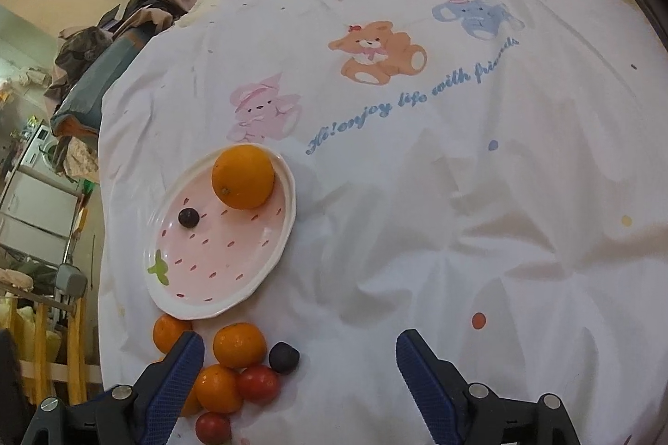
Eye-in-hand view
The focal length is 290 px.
- To set a sponge in the opposite half of the image from the part of the pink strawberry-pattern plate at (x=201, y=270), should the robot put it in the left or right half? Return JSON.
- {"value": "right"}
- Tapping the pink strawberry-pattern plate at (x=201, y=270) on its right edge sends it which way, toward the centre or away from the centre of the image? Return JSON.
- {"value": "away from the centre"}
